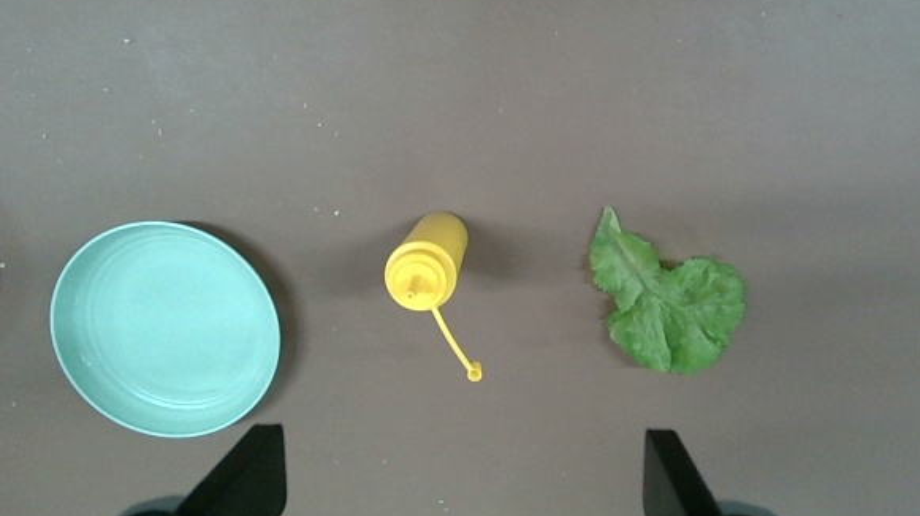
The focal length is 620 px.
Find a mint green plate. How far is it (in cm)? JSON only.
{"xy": [163, 320], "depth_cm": 54.8}
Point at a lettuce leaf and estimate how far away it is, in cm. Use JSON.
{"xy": [673, 320], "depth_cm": 54.9}
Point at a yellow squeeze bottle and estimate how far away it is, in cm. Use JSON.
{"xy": [423, 265], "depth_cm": 39.5}
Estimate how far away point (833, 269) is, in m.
0.549
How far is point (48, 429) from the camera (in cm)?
57.2
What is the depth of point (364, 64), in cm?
51.3
